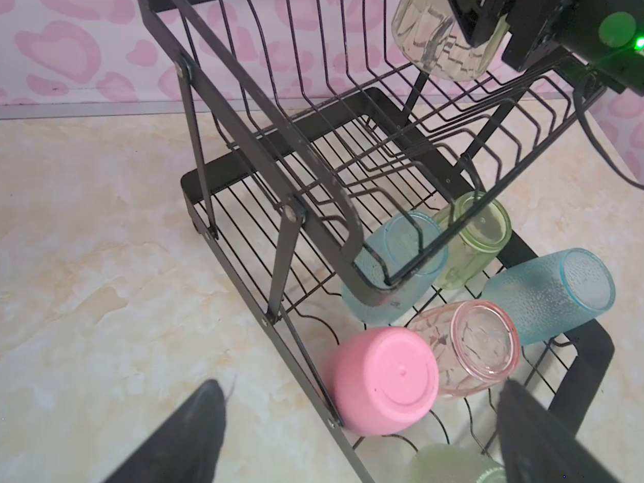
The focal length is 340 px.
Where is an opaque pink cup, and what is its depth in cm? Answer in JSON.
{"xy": [385, 380], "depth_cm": 23.9}
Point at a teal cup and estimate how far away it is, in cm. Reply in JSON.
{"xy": [549, 291], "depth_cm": 32.1}
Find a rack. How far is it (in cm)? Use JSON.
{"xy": [589, 360], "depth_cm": 39.0}
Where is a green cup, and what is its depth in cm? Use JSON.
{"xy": [444, 30], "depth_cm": 24.2}
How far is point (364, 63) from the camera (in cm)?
52.5
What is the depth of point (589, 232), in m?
0.545
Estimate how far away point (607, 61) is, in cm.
17.4
